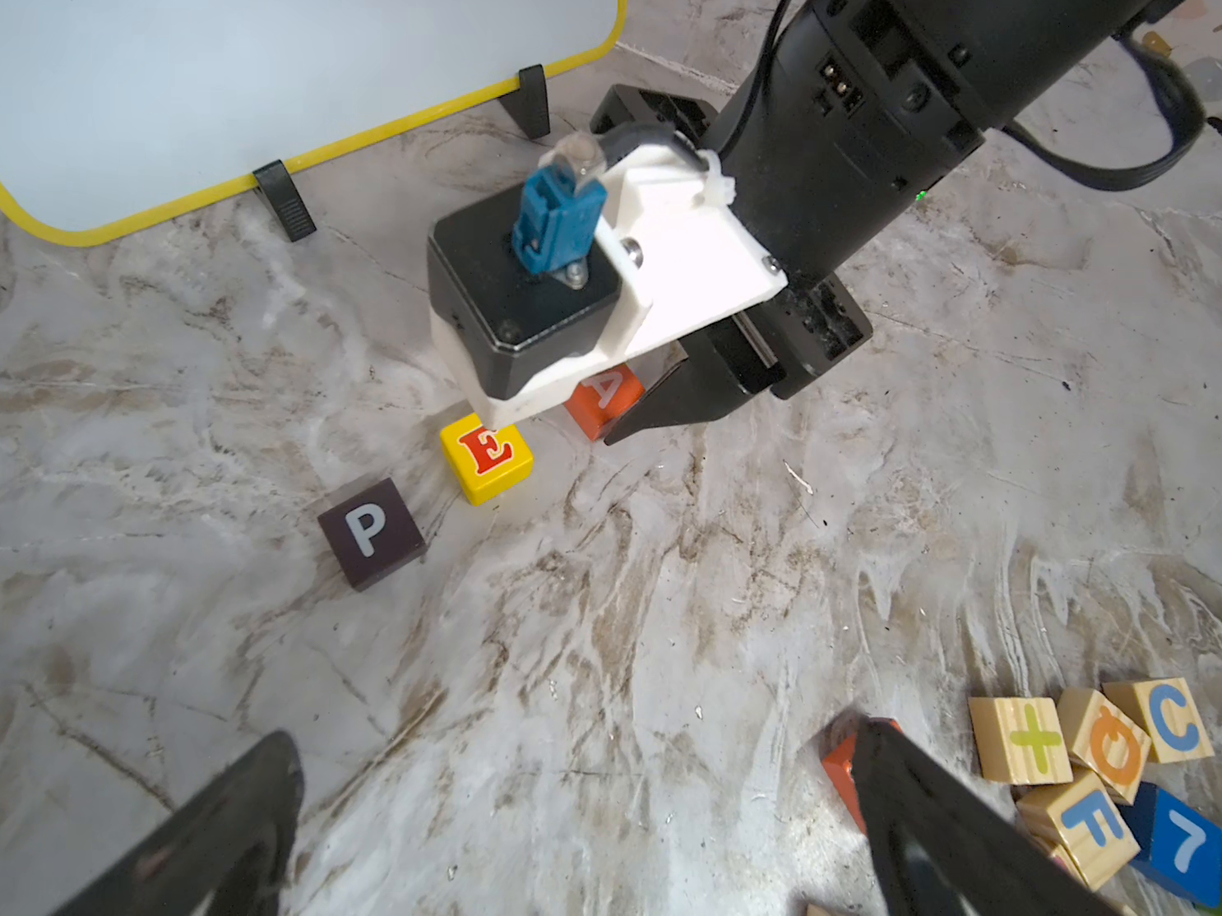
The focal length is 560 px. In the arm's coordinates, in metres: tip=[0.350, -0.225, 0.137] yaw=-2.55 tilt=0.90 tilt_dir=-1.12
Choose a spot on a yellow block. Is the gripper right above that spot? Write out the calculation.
Yellow block: at (1159, 701)
Going straight down, the gripper lands at: (528, 731)
Error right in the picture ≈ 0.274 m
Error up in the picture ≈ 0.008 m
Picture right, in the arm's axes = (cos(yaw), sin(yaw)) = (cos(-2.55), sin(-2.55)) = (-0.830, -0.558)
Picture up, in the arm's axes = (-sin(yaw), cos(yaw)) = (0.558, -0.830)
Move = error right * picture right + error up * picture up = 0.274 * (-0.830, -0.558) + 0.008 * (0.558, -0.830) = (-0.223, -0.160) m
Goal = tip + move = (0.350, -0.225) + (-0.223, -0.160) = (0.127, -0.385) m
Distance to move = sqrt((-0.223)^2 + (-0.160)^2) = 0.274 m
Lined up (within 0.02 m)? 0.274 >= 0.02, so no
